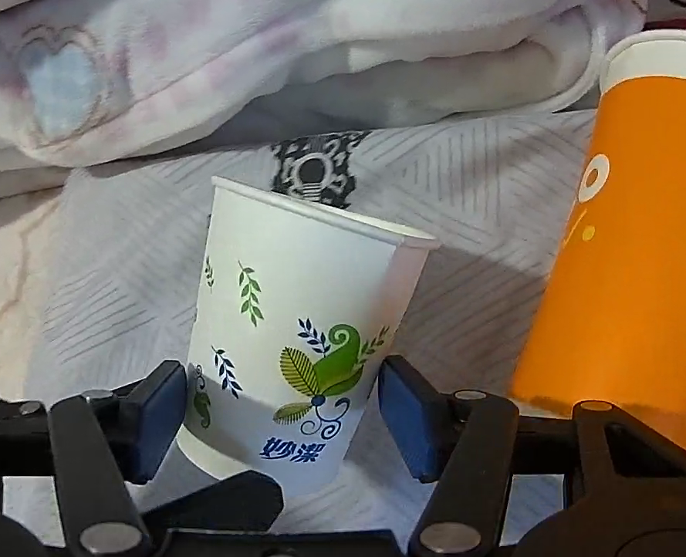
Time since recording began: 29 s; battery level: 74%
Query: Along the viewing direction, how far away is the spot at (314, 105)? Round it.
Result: 0.26 m.
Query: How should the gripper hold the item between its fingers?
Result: It should squeeze only lightly, because thin paper can crumple easily.
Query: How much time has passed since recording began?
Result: 29 seconds have passed since recording began.
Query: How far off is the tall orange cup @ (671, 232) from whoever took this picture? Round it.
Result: 0.14 m.
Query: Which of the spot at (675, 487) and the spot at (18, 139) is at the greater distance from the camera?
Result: The spot at (18, 139).
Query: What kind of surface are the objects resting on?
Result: They are on a light grey fabric with a pattern of thin lines.
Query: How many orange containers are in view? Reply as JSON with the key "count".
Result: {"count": 1}
